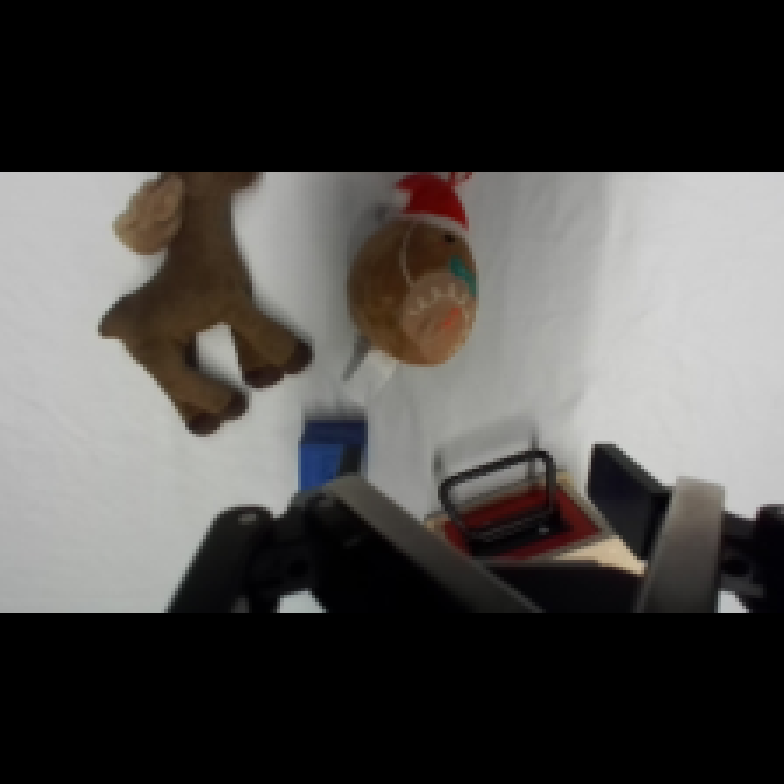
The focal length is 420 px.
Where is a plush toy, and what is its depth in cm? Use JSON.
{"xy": [201, 281], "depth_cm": 31.6}
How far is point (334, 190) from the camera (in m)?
0.34
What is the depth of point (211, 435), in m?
0.39
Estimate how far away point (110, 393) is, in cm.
36.9
